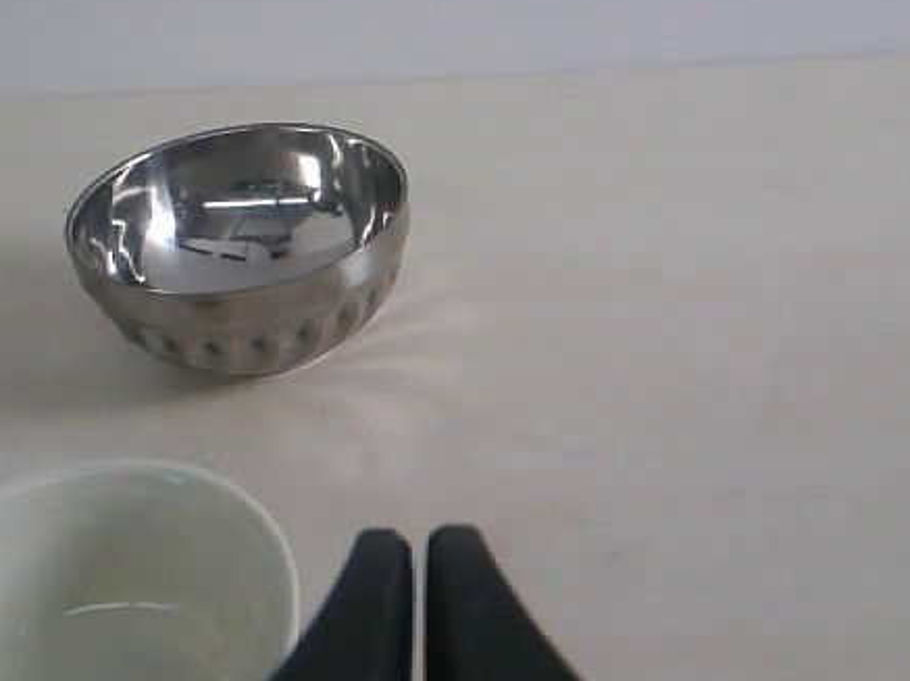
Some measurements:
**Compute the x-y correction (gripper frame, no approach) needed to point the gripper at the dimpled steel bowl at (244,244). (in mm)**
74 left, 49 down

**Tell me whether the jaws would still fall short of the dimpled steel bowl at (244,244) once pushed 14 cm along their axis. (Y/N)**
Y

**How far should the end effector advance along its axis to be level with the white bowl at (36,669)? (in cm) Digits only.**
15.3

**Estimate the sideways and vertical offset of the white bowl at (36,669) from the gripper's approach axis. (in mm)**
114 left, 131 down

